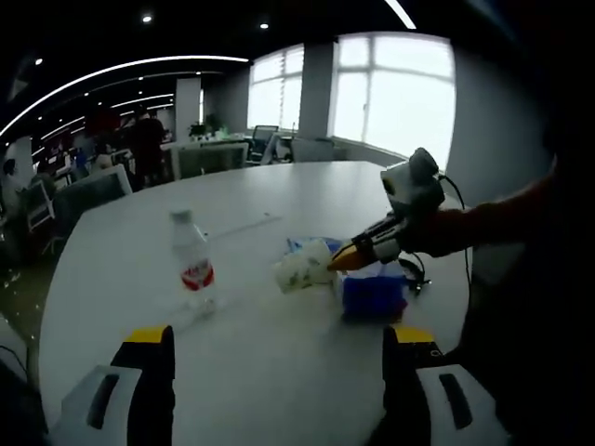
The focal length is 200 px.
farther from viewpoint the spot at pixel (191, 216) vs the spot at pixel (385, 102): the spot at pixel (385, 102)
the spot at pixel (372, 83) depth from viewpoint: 1.9m
depth reading for the spot at pixel (379, 162): 2.3m
